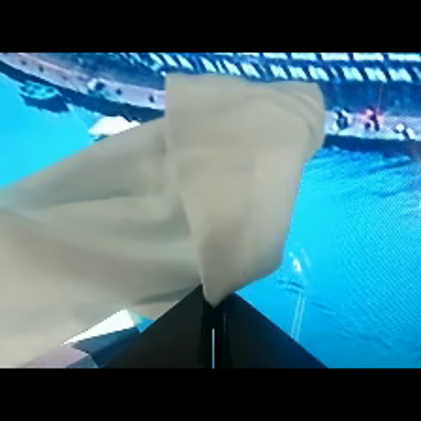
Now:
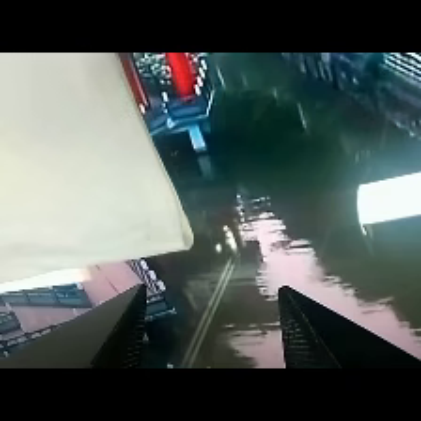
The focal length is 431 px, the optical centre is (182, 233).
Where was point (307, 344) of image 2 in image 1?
on the gripper
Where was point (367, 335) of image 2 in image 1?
on the gripper
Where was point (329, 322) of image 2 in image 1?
on the gripper
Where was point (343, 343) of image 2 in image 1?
on the gripper
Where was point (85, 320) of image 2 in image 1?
on the gripper
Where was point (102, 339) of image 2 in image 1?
on the gripper
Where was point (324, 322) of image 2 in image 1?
on the gripper
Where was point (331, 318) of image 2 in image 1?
on the gripper
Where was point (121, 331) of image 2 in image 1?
on the gripper
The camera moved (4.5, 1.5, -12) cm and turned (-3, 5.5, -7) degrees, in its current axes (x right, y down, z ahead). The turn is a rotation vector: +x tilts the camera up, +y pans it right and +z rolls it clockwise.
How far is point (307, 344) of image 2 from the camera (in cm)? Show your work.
In image 1: it moves with the camera, so can't triangulate
Estimated depth ~ 13.2 cm
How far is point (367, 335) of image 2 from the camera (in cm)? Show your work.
In image 1: it moves with the camera, so can't triangulate
Estimated depth ~ 11.7 cm
